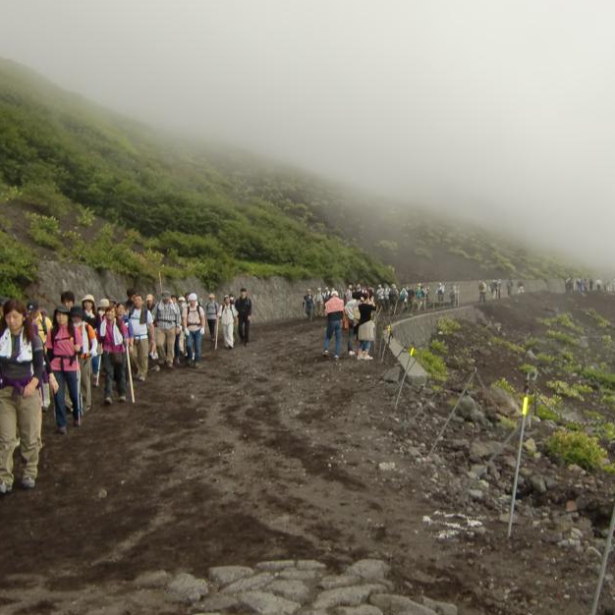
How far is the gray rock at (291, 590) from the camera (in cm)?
575.4
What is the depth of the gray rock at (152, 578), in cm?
595.3
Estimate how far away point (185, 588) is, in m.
5.75
